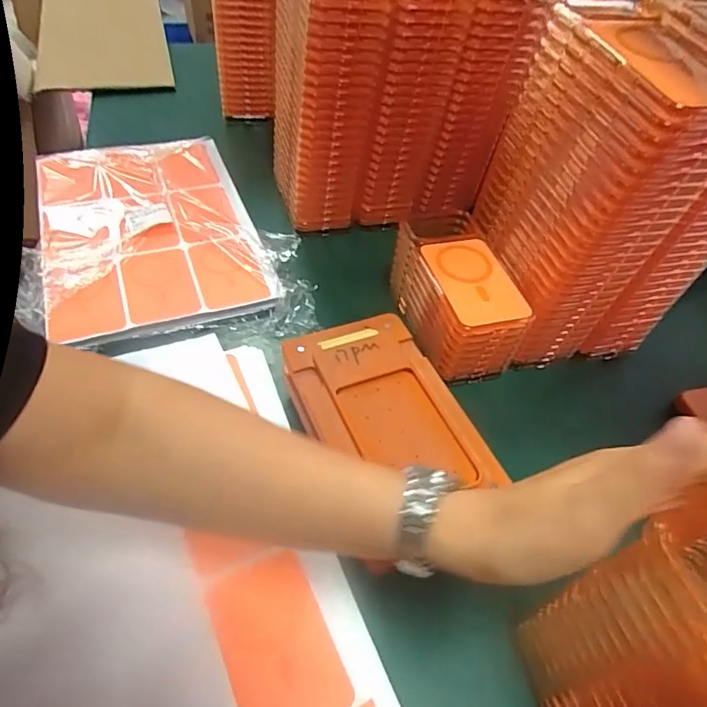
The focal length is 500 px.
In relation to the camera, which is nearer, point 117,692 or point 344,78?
point 117,692

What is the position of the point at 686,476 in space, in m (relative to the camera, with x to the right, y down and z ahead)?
(0.121, 0.045, 0.184)

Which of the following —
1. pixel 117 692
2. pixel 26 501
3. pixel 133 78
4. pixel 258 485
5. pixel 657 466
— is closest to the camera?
pixel 657 466

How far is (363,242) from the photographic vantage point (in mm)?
648

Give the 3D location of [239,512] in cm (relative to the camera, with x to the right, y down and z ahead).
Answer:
(-6.3, 8.8, 27.9)

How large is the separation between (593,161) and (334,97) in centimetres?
26.8

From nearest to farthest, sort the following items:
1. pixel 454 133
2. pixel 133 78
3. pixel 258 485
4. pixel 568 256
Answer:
pixel 258 485, pixel 568 256, pixel 454 133, pixel 133 78

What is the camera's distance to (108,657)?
32.8 centimetres

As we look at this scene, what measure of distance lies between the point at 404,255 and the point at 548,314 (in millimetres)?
159

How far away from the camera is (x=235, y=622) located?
0.345 m

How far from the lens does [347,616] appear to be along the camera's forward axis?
13.89 inches

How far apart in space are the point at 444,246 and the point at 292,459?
307 mm

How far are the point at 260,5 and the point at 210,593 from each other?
752mm

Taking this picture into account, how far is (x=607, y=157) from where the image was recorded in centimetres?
36.3

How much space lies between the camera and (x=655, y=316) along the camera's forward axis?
50.6cm

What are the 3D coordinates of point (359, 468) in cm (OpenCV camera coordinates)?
(0.3, 6.0, 26.6)

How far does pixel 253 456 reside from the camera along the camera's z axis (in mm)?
281

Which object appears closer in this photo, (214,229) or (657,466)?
(657,466)

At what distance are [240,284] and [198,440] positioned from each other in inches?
11.60

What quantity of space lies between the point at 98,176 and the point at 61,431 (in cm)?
51.2

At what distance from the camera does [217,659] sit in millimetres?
333

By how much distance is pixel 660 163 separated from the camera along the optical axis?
334 millimetres

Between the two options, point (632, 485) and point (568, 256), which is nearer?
point (632, 485)
